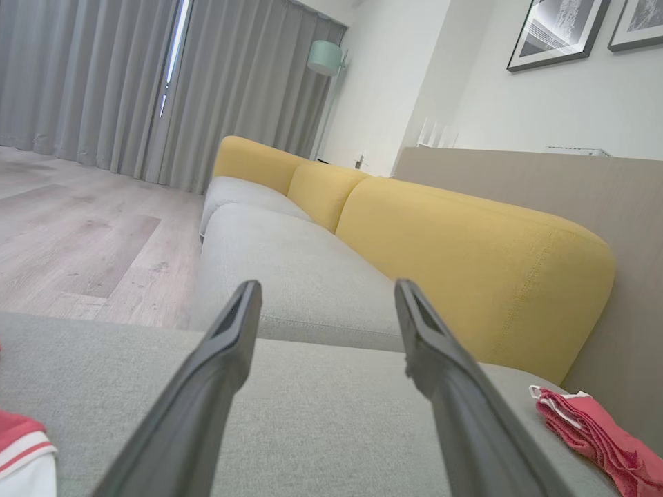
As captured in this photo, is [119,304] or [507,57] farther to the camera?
[507,57]

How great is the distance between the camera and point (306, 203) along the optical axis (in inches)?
87.39

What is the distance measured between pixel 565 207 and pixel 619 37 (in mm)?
748

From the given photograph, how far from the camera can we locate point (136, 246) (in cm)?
157.6

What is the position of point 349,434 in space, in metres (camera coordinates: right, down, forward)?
(0.016, 0.168, 0.296)

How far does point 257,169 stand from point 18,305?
2.017 meters

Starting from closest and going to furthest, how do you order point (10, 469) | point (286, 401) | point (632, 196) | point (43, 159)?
point (10, 469) → point (286, 401) → point (632, 196) → point (43, 159)

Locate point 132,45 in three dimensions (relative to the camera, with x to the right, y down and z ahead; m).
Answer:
(-1.742, -1.781, 2.922)

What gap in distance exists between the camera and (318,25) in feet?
11.128

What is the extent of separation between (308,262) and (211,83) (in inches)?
119.38

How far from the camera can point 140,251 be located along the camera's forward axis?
152.6cm

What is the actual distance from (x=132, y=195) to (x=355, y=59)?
2.182 metres

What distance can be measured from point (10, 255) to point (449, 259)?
4.793 feet

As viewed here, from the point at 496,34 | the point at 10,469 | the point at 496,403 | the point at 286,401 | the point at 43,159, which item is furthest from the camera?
the point at 43,159

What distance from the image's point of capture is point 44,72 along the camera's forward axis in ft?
9.053

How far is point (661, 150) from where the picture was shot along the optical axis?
40.81 inches

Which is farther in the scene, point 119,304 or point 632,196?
point 119,304

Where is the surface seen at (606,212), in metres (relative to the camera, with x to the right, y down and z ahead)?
(0.734, -0.097, 0.899)

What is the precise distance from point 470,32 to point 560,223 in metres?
1.620

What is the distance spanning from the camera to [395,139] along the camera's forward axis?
2.028m

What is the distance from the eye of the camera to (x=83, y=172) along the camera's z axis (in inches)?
106.54

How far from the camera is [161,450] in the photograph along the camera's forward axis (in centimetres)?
5.9

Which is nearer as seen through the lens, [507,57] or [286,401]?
[286,401]
